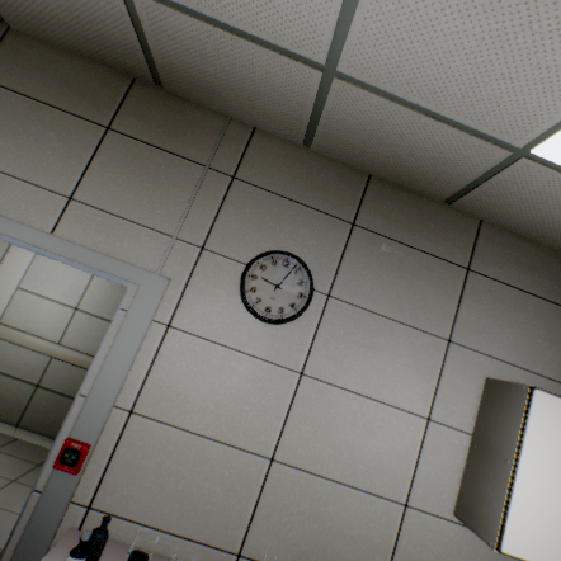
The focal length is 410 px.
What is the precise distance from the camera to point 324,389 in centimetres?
242

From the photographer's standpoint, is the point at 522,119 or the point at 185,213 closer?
the point at 522,119

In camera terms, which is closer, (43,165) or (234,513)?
(234,513)

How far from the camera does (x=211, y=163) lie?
8.34 ft

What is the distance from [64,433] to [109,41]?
7.07ft

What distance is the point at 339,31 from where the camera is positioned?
5.17 feet

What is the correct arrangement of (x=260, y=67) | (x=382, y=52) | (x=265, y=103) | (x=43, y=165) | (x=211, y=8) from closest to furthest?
(x=382, y=52) → (x=211, y=8) → (x=260, y=67) → (x=265, y=103) → (x=43, y=165)

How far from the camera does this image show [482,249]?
2.60 meters

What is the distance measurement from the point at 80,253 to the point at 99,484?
1237 mm

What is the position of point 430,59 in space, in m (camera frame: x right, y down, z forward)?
(0.60, -0.88, 1.51)

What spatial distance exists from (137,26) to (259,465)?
7.96 ft

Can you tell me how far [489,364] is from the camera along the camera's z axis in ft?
8.22

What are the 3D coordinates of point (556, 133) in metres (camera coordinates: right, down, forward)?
(1.21, -0.64, 1.64)

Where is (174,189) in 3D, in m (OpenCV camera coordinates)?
(-0.64, -0.56, 2.50)

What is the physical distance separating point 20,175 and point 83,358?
3.44 m

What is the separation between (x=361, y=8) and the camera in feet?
4.65

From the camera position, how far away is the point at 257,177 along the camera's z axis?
2.55m

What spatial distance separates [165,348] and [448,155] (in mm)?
1894

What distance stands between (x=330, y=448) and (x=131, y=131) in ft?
7.36

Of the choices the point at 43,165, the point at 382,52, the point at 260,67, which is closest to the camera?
the point at 382,52

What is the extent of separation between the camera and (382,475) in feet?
7.80

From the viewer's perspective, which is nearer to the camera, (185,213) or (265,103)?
(265,103)

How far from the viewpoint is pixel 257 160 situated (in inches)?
101
